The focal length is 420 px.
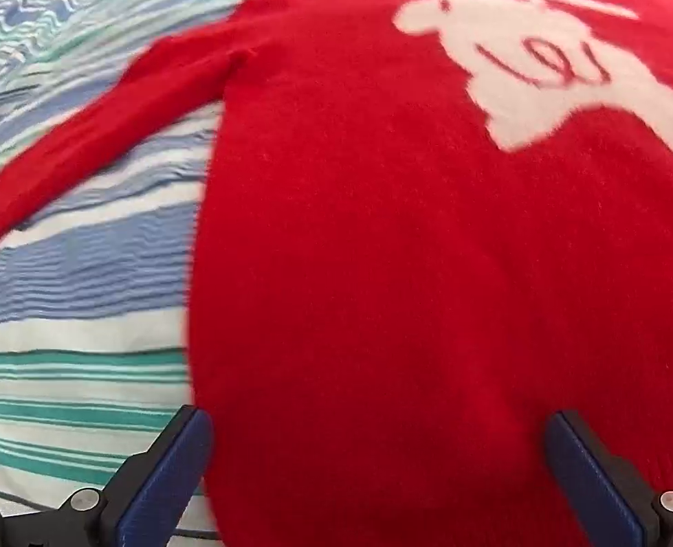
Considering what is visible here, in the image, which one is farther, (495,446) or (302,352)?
(302,352)

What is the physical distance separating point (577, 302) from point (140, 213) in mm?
177

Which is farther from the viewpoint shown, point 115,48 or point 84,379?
point 115,48

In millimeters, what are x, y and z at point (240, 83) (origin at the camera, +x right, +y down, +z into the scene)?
(-54, -103, 212)

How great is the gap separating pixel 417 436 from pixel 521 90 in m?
0.156

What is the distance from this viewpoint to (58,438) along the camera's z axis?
123mm

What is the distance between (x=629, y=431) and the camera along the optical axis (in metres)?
0.089

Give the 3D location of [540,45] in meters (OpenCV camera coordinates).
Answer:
(0.109, -0.128, 0.190)

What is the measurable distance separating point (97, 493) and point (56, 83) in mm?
425

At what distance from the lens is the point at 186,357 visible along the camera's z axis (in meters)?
0.129

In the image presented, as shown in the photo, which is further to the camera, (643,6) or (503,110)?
(643,6)

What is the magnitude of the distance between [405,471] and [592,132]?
14.7 cm

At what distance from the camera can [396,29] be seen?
8.77 inches

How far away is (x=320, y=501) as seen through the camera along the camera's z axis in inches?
3.97

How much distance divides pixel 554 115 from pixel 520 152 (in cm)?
3.2

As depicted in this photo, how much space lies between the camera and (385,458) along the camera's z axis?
0.336 ft

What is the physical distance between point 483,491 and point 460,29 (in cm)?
23.5

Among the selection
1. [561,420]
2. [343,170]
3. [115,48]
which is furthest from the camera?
[115,48]

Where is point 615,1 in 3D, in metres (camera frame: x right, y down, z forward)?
(0.211, -0.219, 0.228)

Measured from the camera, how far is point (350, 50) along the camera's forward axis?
215 millimetres

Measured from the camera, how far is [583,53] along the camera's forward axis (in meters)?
0.181

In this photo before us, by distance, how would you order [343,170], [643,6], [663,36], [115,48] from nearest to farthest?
[343,170] → [663,36] → [643,6] → [115,48]

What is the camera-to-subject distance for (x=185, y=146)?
0.676ft
